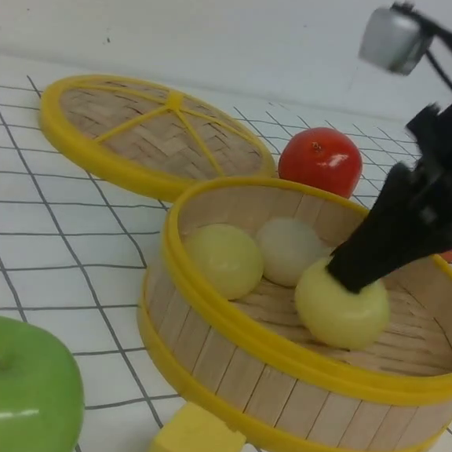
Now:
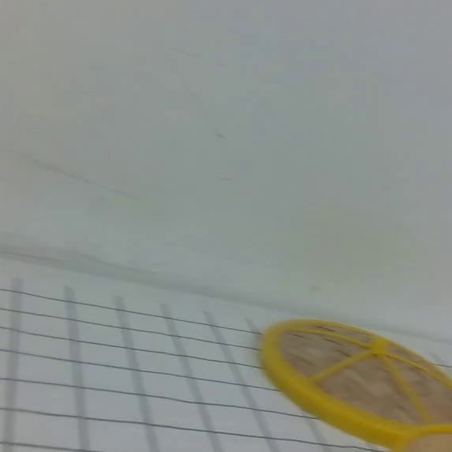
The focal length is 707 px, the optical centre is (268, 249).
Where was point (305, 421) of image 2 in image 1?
[90, 183]
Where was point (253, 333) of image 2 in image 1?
[33, 92]
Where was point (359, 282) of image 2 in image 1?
[156, 32]
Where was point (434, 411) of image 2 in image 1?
[227, 166]
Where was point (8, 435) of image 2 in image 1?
out of view
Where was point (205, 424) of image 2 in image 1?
out of view
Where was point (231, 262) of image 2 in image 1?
[2, 8]
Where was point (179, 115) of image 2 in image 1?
out of view
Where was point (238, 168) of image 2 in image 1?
out of view
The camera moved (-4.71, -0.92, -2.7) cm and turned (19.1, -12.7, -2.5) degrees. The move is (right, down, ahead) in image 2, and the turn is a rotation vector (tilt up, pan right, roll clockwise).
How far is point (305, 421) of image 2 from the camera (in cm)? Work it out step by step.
In image 1: (90, 183)
Lens distortion: small
Without the rotation = (90, 183) rotated by (-19.1, 12.7, 2.5) degrees = (247, 417)
Shift in x = 247 - 305 = -58 px
Pixels from centre = 247 - 268 = -21 px
Depth = (focal length × move right - pixels from centre × move ahead) / shift = (707 × (-4.71) - (-21) × (-2.7)) / (-58) = (-3329.97 - 56.7) / (-58) = -3386.67 / (-58) = 58.4 cm
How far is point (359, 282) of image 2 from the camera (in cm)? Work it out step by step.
In image 1: (156, 32)
Lens distortion: small
Without the rotation = (156, 32) rotated by (-19.1, 12.7, 2.5) degrees = (321, 275)
Shift in x = 321 - 359 = -38 px
Pixels from centre = 321 - 268 = 53 px
Depth = (focal length × move right - pixels from centre × move ahead) / shift = (707 × (-4.71) - 53 × (-2.7)) / (-38) = (-3329.97 - (-143.1)) / (-38) = -3186.87 / (-38) = 83.9 cm
